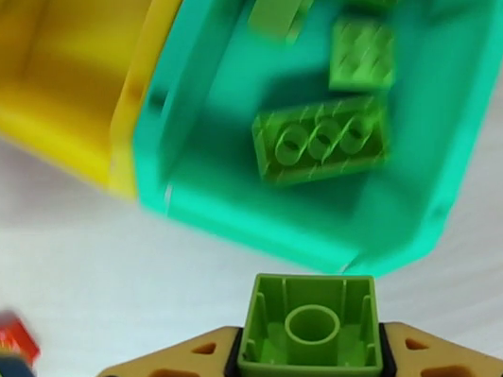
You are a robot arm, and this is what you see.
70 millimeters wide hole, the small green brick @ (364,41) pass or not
yes

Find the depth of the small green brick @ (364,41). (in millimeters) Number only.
190

